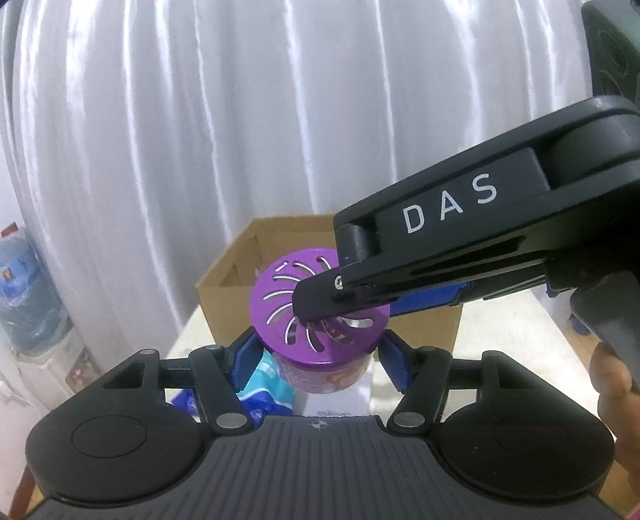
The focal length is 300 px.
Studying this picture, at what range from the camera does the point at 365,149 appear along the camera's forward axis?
22.43 inches

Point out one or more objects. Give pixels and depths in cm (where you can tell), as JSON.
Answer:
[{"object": "purple slotted lid", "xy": [293, 321], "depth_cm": 12.0}, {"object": "white card", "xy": [340, 395]}]

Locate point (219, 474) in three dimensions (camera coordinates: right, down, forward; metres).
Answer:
(-0.018, 0.039, 0.043)

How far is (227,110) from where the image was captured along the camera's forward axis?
0.551m

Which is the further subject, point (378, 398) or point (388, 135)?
point (388, 135)

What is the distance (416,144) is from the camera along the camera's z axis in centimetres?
56.6

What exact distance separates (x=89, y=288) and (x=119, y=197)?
0.357 metres

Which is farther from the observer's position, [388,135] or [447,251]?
[388,135]

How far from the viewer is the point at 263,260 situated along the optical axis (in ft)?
1.618

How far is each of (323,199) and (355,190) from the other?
2.74 inches

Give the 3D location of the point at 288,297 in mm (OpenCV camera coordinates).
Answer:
(-13, 14, 128)

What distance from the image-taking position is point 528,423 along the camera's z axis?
50 millimetres

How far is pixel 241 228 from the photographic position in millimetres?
650

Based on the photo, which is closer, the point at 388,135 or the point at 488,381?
the point at 488,381

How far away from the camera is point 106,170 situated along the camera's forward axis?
0.499 meters

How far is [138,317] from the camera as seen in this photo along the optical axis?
0.674 m

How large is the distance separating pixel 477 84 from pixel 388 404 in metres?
0.607

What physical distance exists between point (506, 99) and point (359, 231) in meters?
0.679
